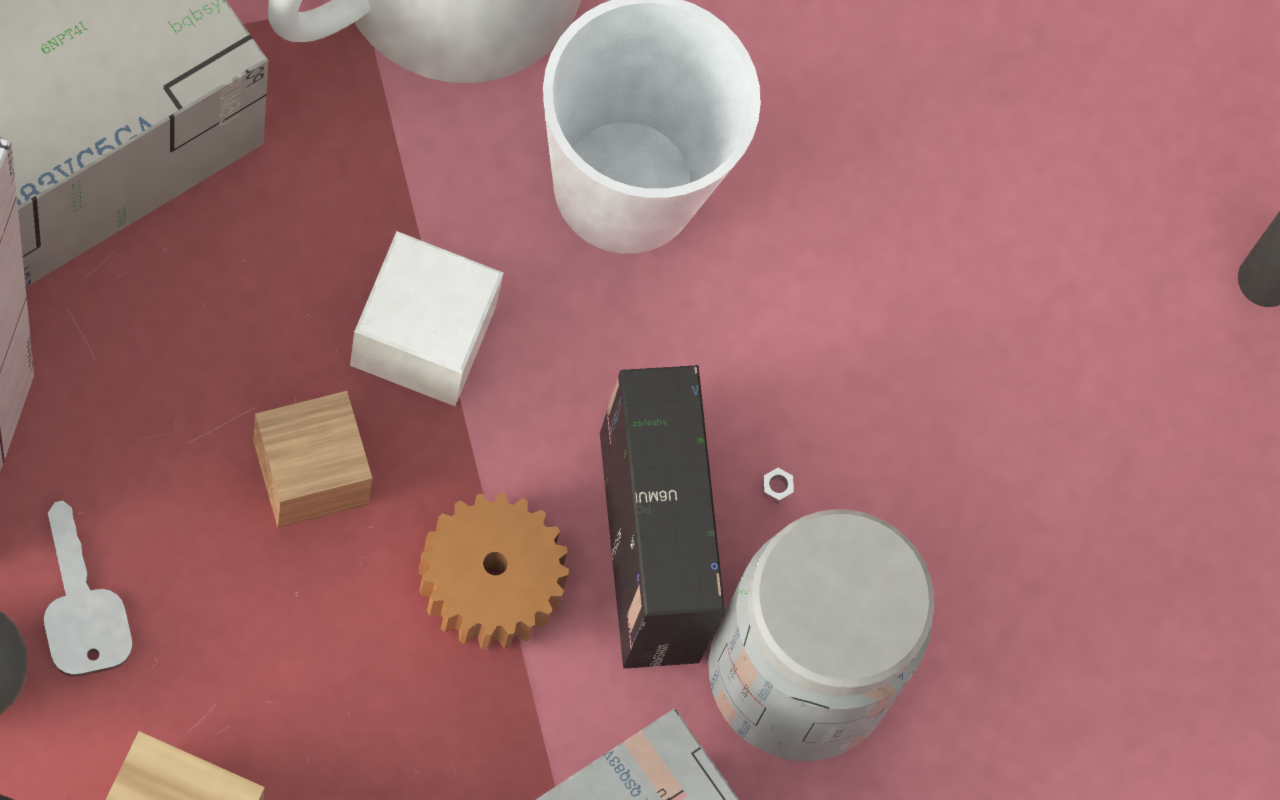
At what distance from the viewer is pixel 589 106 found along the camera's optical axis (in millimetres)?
1401

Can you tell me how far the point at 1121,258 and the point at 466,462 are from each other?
0.23m

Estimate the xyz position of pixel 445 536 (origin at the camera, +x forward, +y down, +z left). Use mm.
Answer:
(1355, 44, 62)

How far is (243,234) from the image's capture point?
1.40m

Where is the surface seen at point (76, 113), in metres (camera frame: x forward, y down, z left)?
(1.325, -0.090, 0.176)

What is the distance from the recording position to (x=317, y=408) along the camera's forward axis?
1351mm

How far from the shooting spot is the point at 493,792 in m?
1.35

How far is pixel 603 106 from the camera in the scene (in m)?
1.41

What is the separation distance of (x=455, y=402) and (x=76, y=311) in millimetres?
127

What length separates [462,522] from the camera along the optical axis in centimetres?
135.7

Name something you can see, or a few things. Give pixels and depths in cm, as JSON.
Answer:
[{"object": "box", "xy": [661, 517], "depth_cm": 131.2}, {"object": "cube", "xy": [312, 459], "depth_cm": 134.6}]

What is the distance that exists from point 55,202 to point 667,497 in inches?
8.40

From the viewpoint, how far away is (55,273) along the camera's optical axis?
1.39 m

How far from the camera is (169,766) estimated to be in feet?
4.26

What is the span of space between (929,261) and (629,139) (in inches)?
4.27
